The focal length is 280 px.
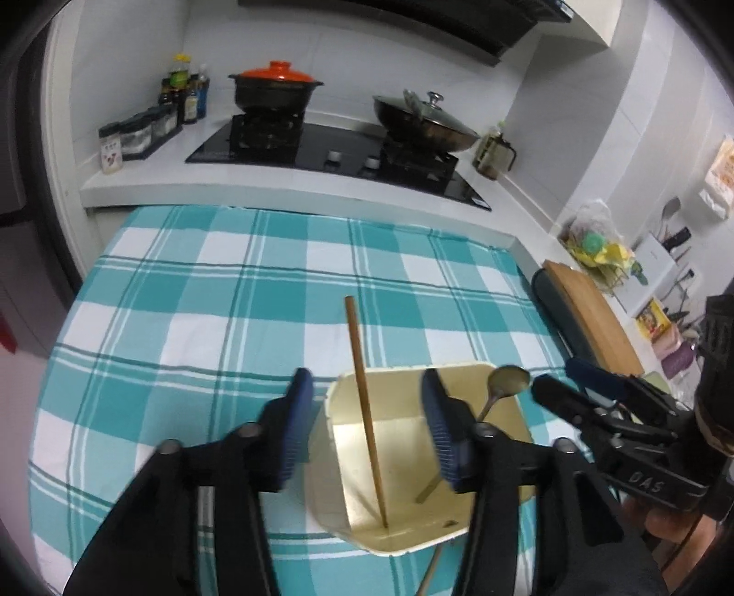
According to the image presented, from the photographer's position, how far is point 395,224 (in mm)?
556

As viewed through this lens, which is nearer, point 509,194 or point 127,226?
point 127,226

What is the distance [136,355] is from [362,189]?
0.48 metres

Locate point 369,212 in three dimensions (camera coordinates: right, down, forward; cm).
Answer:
(1.0, -17.7, 52.9)

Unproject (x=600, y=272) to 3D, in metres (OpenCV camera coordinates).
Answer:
(0.752, -0.100, 0.671)

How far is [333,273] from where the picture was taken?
42.7cm

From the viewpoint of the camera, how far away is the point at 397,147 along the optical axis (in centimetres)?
69.5

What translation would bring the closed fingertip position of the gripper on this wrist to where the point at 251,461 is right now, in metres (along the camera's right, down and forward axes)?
(-0.033, 0.012, -0.061)

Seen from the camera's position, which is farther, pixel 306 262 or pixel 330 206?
pixel 330 206

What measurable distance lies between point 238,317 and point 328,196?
0.28 meters

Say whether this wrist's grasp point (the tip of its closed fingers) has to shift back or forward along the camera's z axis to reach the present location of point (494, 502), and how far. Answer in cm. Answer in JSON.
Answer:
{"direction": "back", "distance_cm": 8.0}

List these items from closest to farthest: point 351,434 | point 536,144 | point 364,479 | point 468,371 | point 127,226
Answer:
point 468,371
point 364,479
point 351,434
point 127,226
point 536,144

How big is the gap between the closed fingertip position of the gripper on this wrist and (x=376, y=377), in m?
0.07

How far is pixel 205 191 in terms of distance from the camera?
0.43m

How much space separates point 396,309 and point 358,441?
20.4cm

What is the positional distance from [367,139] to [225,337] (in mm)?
768

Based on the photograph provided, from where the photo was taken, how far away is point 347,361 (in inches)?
13.11

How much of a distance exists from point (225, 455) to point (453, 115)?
1.18 metres

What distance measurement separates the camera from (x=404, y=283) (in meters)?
0.46

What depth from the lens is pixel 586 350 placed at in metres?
0.40

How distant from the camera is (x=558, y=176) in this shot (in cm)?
67.8

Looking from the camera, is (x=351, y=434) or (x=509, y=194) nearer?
(x=351, y=434)

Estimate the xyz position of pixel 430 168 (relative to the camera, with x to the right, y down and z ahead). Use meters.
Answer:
(0.181, -0.373, 0.708)

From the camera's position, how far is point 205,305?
12.83 inches

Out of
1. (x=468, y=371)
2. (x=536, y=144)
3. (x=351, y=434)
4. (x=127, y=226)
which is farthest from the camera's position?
(x=536, y=144)

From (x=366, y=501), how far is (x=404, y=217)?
494mm

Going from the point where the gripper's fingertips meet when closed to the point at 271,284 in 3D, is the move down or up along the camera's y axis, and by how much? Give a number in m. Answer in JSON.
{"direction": "up", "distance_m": 0.061}
